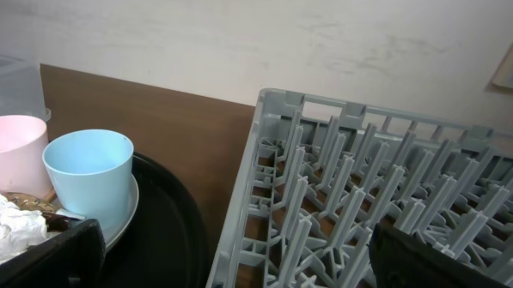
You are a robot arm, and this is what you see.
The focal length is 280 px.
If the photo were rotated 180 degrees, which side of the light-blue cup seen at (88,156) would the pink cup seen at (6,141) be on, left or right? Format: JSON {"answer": "right"}
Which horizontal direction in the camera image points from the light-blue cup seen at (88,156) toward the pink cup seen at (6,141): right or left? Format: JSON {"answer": "left"}
